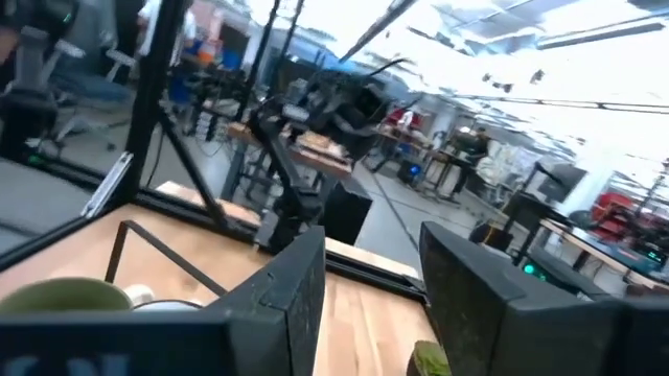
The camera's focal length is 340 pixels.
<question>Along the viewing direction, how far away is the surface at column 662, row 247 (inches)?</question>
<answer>118.9 in</answer>
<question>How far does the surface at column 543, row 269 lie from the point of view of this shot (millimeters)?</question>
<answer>3124 mm</answer>
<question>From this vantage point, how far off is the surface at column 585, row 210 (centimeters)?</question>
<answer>360.8 cm</answer>
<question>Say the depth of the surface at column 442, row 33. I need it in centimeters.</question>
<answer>479.1 cm</answer>
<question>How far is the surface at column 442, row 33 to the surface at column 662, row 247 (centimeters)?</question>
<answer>354.8 cm</answer>
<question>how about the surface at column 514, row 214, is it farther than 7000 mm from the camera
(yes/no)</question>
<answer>no</answer>
